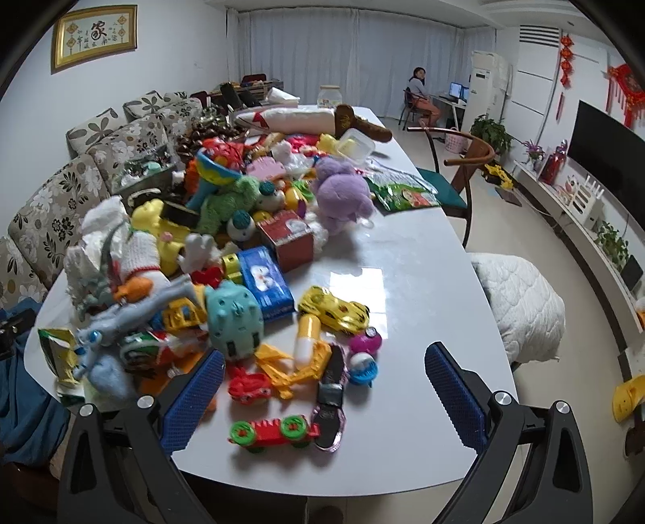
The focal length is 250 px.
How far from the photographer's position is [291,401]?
0.661ft

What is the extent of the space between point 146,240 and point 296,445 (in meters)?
0.24

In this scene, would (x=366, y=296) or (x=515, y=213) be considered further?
(x=515, y=213)

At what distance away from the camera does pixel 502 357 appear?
224 millimetres

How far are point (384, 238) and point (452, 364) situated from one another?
11.36 inches

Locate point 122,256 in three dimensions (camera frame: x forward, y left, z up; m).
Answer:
(0.204, 0.221, 0.025)

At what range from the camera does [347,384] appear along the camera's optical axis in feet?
0.70

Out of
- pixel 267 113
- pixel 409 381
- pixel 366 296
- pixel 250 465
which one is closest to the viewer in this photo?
pixel 250 465

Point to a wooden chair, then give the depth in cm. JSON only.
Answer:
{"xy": [455, 177], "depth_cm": 112.7}

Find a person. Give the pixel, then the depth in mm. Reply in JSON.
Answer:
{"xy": [419, 96], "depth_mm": 3175}

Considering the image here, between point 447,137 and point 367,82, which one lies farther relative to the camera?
point 367,82

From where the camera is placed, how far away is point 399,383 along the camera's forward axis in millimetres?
213

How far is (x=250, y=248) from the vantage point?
0.29 meters

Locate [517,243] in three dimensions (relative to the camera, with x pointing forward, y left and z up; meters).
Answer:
(1.564, -1.579, 0.289)

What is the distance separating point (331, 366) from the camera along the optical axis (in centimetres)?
20.7

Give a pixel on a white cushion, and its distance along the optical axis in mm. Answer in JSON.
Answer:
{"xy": [520, 306], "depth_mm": 541}

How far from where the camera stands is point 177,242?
23.4 centimetres

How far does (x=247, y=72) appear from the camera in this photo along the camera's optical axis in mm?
3309

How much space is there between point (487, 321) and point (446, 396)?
23.1 cm

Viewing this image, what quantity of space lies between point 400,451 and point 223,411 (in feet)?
0.53
